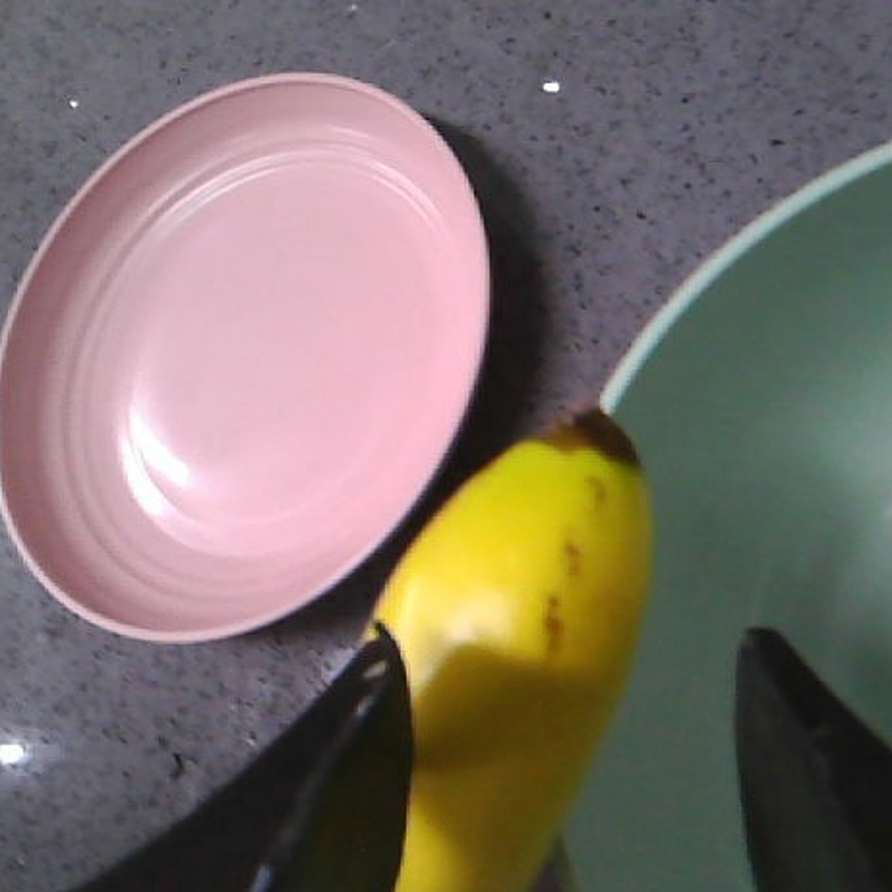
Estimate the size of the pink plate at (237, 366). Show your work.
Real size ≈ 19.3 cm
Edge pixels: (93, 619), (384, 95)
Size in pixels = √((384 − 93)² + (619 − 95)²) = 599 px
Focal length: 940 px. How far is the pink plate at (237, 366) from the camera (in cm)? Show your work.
Distance from the camera = focal length × real size ÷ size in pixels = 940 × 19.3 ÷ 599 = 30.3 cm
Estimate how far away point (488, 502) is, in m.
0.133
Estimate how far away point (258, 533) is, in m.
0.309
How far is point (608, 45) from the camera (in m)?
0.325
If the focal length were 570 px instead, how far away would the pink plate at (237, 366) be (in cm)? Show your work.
Distance from the camera = focal length × real size ÷ size in pixels = 570 × 19.3 ÷ 599 = 18.4 cm
